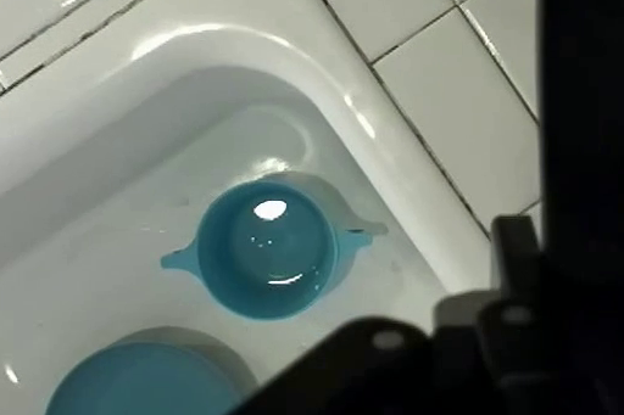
The blue cup near (268, 257) width?
0.100 m
Compute the depth of the blue cup near (268, 257) in camera coordinates.
0.644 m
